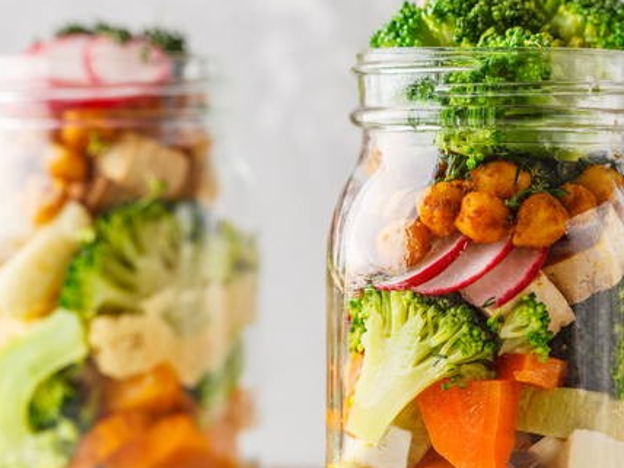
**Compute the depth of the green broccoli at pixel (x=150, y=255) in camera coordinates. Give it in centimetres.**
Measured from the camera, the green broccoli at pixel (x=150, y=255) is 41.6 cm away.

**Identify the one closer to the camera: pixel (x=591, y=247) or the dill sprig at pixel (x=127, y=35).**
Comparing how far pixel (x=591, y=247) and the dill sprig at pixel (x=127, y=35) are from the camera, the nearer is pixel (x=591, y=247).

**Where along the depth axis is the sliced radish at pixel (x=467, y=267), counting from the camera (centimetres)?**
The estimated depth of the sliced radish at pixel (x=467, y=267) from the camera is 31.5 cm.

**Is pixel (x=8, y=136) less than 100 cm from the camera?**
yes

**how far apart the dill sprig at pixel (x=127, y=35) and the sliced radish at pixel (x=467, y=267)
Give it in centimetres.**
Measured point to point, the dill sprig at pixel (x=127, y=35) and the sliced radish at pixel (x=467, y=267) are 15.7 cm apart.

